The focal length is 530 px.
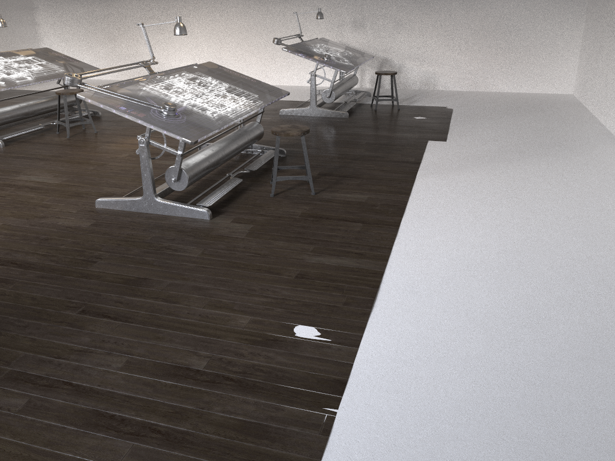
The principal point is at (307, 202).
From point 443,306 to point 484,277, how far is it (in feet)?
1.40

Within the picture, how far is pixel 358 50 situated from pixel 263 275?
20.8 ft

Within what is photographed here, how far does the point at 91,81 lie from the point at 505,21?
790 centimetres

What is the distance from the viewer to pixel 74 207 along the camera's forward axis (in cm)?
416

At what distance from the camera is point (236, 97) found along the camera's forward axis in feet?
15.3

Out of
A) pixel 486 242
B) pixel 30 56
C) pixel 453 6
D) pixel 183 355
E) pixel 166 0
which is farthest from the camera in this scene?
pixel 166 0

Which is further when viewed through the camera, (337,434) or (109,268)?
(109,268)

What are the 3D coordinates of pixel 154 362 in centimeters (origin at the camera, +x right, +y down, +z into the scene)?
(-68, 71, 236)

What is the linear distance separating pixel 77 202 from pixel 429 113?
4.85 m

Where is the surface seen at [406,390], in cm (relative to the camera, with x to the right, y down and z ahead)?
(41, 77, 217)

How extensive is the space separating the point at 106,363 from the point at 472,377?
1.59 m

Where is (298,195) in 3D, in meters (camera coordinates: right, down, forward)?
(-0.07, -0.05, 4.34)

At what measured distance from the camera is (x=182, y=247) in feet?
11.3

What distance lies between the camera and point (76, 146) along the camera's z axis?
19.4 feet

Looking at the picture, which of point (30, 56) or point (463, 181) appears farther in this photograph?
point (30, 56)

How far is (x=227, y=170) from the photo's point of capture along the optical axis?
5.02 m

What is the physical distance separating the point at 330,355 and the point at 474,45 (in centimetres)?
771

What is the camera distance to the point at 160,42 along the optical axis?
10.4 m

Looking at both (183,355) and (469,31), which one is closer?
(183,355)

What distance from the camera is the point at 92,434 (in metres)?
1.97

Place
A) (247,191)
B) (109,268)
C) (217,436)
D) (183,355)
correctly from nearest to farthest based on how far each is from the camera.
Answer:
(217,436) < (183,355) < (109,268) < (247,191)

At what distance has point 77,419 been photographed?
2.04 metres

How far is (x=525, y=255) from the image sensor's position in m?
3.29
